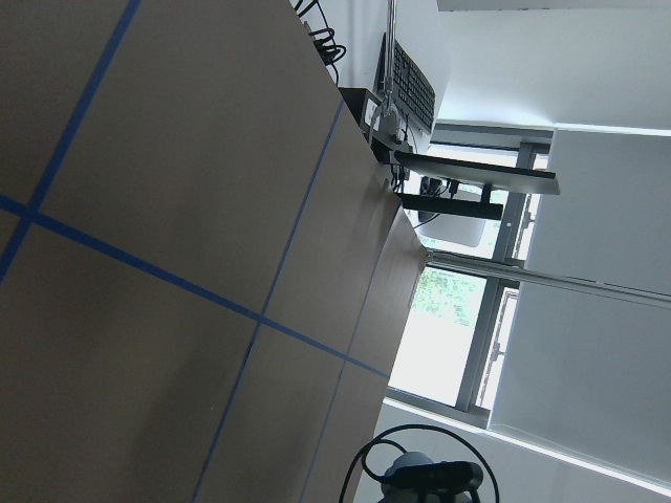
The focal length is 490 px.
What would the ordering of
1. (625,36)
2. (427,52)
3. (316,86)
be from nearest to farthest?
(316,86), (427,52), (625,36)

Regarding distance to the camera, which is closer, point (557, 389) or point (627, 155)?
point (557, 389)

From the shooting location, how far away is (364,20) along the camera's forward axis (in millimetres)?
1038

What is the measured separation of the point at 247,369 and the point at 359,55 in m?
0.705

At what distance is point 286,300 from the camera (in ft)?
2.605

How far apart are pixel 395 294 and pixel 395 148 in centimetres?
38.5

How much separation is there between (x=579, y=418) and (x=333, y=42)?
212.3 centimetres

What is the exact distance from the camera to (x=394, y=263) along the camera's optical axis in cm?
124.0

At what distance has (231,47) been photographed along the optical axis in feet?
1.856

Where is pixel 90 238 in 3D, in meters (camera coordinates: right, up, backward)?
(-0.227, 0.014, -0.450)

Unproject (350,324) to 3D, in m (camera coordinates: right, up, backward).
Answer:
(0.033, -0.154, -1.055)

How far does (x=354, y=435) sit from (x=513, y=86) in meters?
2.153

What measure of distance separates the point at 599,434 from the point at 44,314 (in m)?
2.420

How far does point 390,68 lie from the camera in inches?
44.72

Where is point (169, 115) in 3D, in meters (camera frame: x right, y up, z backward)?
(-0.172, 0.143, -0.504)

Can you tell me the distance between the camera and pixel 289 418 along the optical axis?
88.7 centimetres

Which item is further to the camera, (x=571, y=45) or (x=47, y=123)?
(x=571, y=45)

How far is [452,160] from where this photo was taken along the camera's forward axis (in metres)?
1.017

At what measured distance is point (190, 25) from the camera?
50.4 cm

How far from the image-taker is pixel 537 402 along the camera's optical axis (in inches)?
92.09

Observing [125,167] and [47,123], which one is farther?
[125,167]

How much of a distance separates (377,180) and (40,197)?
72.8 centimetres

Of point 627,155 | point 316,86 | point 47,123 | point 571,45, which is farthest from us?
point 627,155
